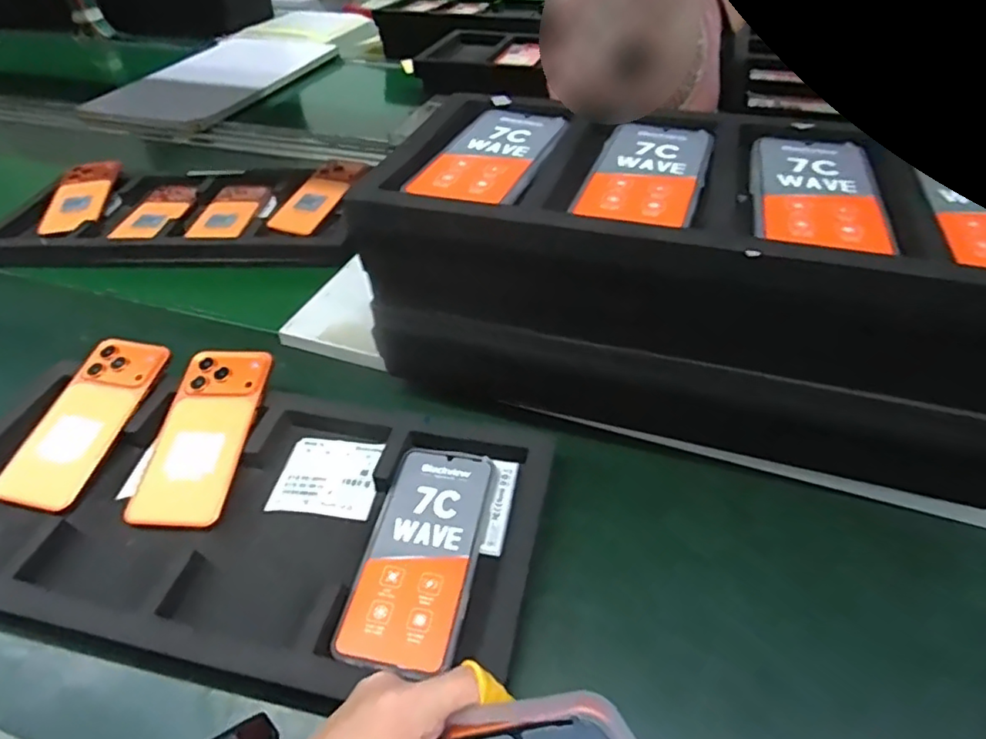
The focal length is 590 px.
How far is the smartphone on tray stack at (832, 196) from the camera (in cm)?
40.6
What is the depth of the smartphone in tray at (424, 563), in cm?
42.1
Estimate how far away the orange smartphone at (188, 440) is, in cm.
49.6
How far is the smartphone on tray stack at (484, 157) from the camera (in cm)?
46.5
